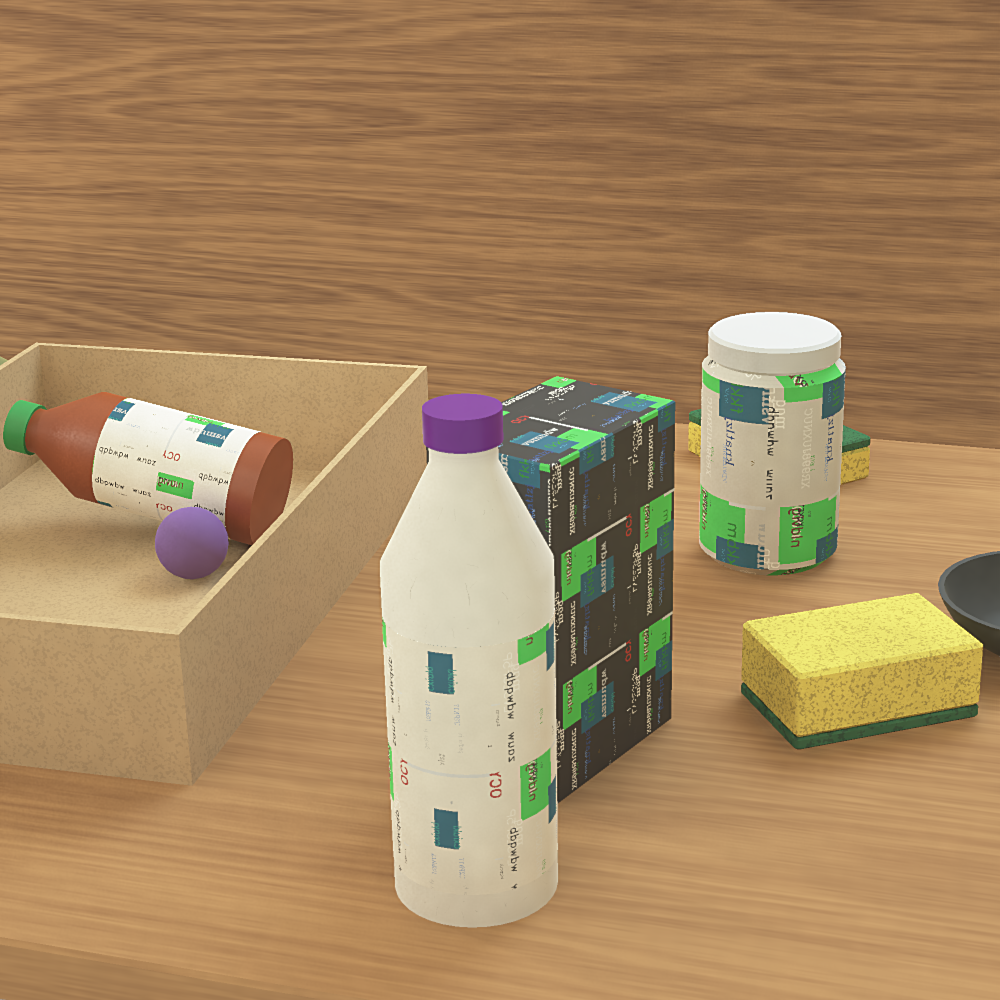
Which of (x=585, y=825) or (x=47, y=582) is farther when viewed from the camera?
(x=47, y=582)

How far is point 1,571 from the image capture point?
1100 millimetres

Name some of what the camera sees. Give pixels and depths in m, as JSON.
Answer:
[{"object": "jar", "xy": [771, 442], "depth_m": 1.045}, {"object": "sponge", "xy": [860, 670], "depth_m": 0.894}]

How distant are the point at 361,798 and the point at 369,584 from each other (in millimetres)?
229

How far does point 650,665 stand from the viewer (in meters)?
0.902

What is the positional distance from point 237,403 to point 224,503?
154 mm

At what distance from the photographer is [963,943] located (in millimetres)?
758

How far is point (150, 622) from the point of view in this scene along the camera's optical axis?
1034 millimetres

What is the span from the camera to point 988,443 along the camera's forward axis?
55.64 inches

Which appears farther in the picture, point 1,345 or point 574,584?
point 1,345

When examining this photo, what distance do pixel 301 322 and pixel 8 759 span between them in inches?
27.15

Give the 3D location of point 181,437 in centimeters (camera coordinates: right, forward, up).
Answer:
(-17.8, 110.1, 3.5)

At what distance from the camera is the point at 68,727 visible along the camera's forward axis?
88.7 centimetres

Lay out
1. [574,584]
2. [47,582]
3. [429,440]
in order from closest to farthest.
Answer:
[429,440] < [574,584] < [47,582]

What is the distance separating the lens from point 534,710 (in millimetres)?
751

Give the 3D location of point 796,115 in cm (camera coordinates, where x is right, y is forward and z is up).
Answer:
(20.6, 136.8, 26.7)

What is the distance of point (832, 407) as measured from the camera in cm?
105.1

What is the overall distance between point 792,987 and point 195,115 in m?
0.964
